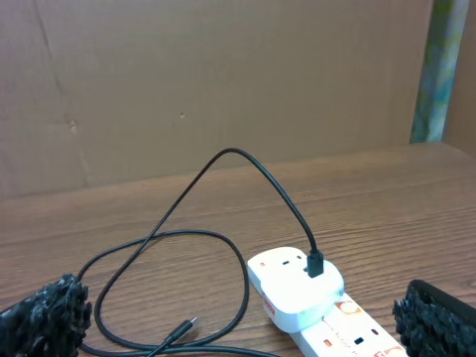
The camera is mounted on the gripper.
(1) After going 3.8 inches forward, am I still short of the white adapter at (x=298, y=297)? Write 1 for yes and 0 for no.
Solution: 1
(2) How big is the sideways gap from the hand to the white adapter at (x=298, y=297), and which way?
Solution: right: 1.6 inches
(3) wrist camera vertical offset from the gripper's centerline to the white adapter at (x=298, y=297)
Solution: down: 5.0 inches
